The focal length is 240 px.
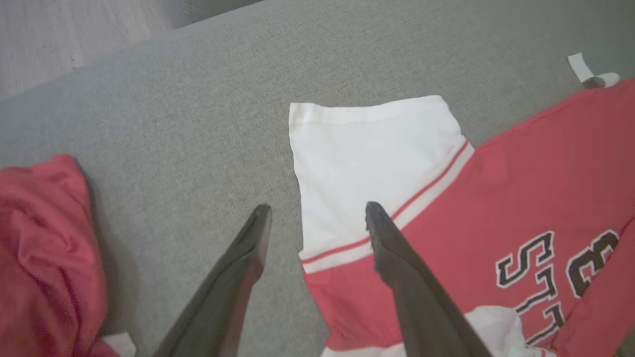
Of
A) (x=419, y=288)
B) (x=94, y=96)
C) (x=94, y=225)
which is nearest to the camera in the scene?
(x=419, y=288)

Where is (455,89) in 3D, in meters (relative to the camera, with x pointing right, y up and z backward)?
(0.130, 0.093, -0.224)

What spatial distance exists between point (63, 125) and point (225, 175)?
0.153 metres

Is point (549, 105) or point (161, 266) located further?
point (549, 105)

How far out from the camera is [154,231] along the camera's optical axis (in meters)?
0.176

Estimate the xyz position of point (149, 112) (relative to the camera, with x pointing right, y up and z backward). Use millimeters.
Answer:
(-143, 65, -203)

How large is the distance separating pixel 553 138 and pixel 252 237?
0.934 feet

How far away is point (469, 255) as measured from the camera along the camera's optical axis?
0.615 ft

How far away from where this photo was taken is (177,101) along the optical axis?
0.207 meters

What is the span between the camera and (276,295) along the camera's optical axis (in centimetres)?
17.2

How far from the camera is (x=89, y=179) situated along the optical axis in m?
0.184

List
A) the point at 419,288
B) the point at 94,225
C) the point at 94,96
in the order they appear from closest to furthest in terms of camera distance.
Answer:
the point at 419,288, the point at 94,225, the point at 94,96

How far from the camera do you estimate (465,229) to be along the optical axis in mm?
191

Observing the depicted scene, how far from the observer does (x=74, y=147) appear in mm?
191

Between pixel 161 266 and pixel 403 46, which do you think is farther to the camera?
pixel 403 46

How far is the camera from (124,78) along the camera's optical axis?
0.215 meters

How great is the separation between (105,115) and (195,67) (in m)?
0.087

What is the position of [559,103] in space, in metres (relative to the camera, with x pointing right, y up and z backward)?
(0.242, 0.085, -0.230)

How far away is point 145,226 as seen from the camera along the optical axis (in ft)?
0.579

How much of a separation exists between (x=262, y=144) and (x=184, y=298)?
0.127 m

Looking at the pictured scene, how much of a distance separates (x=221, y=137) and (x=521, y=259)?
265mm

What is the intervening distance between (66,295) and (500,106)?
36.5cm

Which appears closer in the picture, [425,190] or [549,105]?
[425,190]
